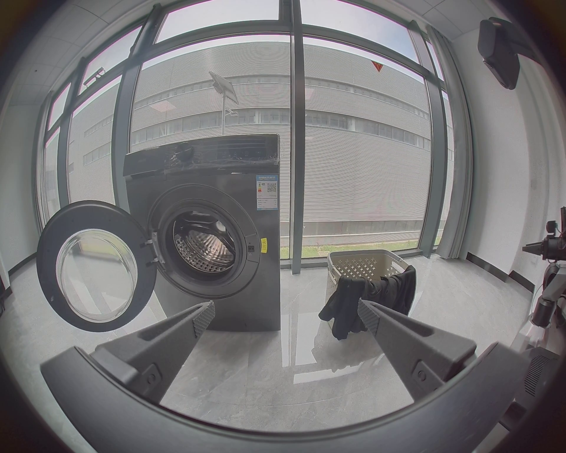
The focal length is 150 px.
- How far away from the viewer does the basket at (363, 266) sit? Use m.
- The range from the camera to the basket at (363, 266) is 0.77 meters.
- Of pixel (157, 222) and pixel (179, 129), which sits deeper in the scene?
- Ranking pixel (157, 222) and pixel (179, 129) by depth, the farther comes out as pixel (179, 129).
- Tell me how far into the scene pixel (312, 168) sits, measured from the camera. Use m.
- The camera is separated from pixel (312, 168) by 1.07 meters.
- Please tell me whether pixel (281, 107) or pixel (194, 263) is farther from the camera.
- Of pixel (281, 107) and pixel (194, 263), the more remote from the camera is pixel (281, 107).
- Next: pixel (274, 333) or pixel (315, 250), which is closer to the camera?
- Depth-wise, of pixel (274, 333) and pixel (315, 250), the nearer is pixel (274, 333).
- I need the actual distance from pixel (179, 129) to the basket at (363, 266), not the on-screen one. Use m.
- Taking depth into account, pixel (179, 129) and the basket at (363, 266) are 1.56 meters apart.
